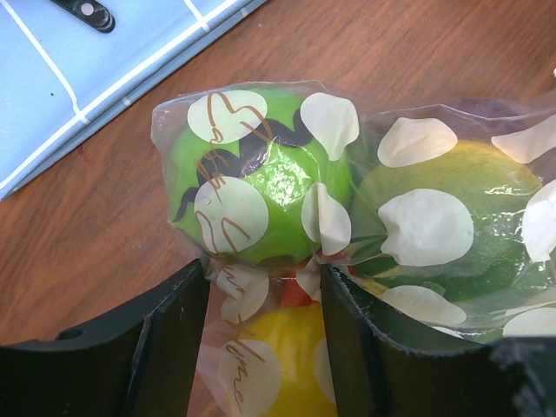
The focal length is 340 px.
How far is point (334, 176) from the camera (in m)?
0.120
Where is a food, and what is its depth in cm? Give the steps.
Pixel: (257, 167)
Endpoints: (166, 168), (349, 184)
Size in pixels = √((349 - 166)² + (184 - 168)²) = 184 px
Physical size ≈ 6.8 cm
Depth = focal length × physical size / size in pixels = 340 × 6.8 / 184 = 12.6 cm
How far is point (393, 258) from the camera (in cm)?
11.8
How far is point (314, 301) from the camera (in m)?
0.143
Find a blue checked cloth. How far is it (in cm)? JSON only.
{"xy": [70, 76], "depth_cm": 18.7}
